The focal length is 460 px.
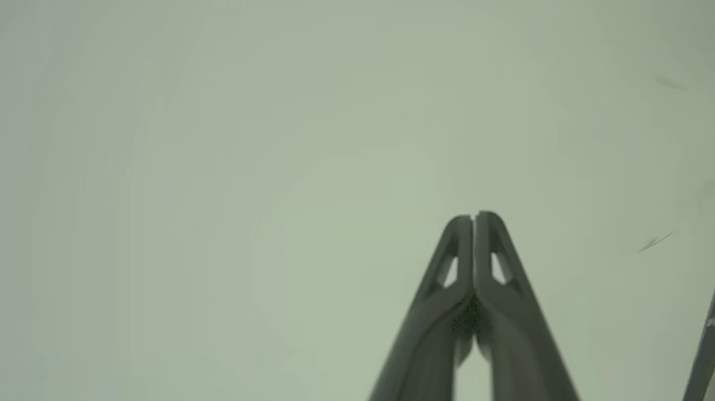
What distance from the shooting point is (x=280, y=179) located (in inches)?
23.62

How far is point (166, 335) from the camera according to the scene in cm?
75.8

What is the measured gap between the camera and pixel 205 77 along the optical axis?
536 mm

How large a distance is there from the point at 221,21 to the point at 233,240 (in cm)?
27.9

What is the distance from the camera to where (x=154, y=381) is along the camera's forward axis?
0.82 m

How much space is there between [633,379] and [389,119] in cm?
69.9

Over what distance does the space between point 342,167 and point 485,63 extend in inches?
8.40

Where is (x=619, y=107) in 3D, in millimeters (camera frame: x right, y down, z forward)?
(314, -114, 504)

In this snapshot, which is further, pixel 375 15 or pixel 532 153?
pixel 532 153

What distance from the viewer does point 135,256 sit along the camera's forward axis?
674 mm

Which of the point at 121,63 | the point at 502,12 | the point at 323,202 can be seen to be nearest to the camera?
the point at 502,12

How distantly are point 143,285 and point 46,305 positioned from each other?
0.485 ft

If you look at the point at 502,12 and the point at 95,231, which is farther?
the point at 95,231

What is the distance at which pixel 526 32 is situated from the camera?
472 mm

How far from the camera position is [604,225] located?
598 millimetres

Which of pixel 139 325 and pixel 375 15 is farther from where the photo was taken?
pixel 139 325

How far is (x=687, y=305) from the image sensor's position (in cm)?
67.2

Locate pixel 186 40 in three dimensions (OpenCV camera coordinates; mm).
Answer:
(-172, -165, 515)

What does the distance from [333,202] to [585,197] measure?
0.34 meters

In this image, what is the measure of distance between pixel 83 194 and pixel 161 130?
142 millimetres

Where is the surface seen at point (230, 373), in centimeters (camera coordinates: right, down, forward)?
(-20.5, 28.7, 80.4)

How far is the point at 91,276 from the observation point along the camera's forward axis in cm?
69.8

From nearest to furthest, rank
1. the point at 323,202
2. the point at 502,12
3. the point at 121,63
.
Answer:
the point at 502,12 < the point at 121,63 < the point at 323,202
